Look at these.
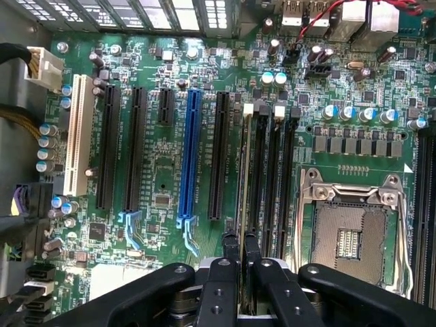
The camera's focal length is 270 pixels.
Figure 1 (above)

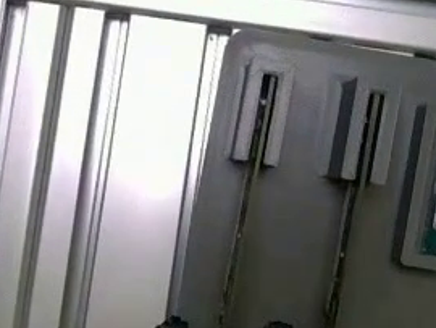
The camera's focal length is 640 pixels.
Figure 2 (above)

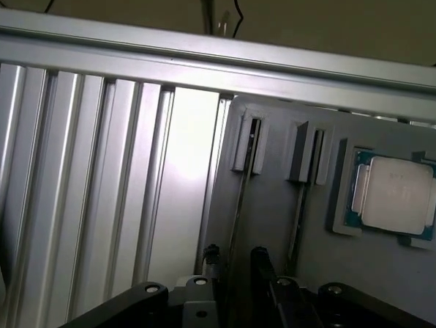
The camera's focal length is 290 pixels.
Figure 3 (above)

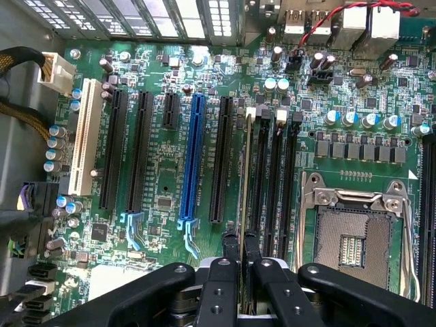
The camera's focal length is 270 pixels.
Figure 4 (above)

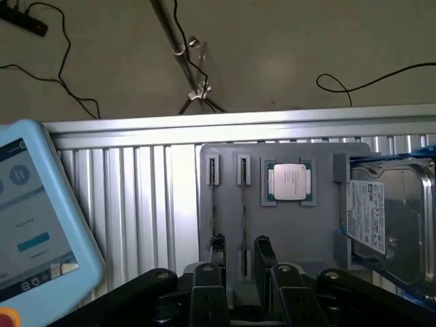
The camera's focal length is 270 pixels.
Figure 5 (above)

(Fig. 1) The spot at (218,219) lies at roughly 18.7 cm from the camera.
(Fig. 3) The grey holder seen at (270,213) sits 18.1 cm from the camera.
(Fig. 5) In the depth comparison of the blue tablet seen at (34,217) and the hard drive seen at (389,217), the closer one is the hard drive.
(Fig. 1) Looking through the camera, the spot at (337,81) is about 19.2 cm away.
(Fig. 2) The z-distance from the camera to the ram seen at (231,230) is 23.5 cm.
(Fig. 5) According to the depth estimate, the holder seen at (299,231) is 32.0 cm from the camera.
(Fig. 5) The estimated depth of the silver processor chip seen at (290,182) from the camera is 31.1 cm.
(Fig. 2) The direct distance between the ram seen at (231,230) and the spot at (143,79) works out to 6.5 cm.
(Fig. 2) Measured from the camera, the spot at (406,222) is 22.8 cm away.
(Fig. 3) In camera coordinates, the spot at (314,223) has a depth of 18.0 cm.
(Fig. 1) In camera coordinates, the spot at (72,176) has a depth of 18.6 cm.
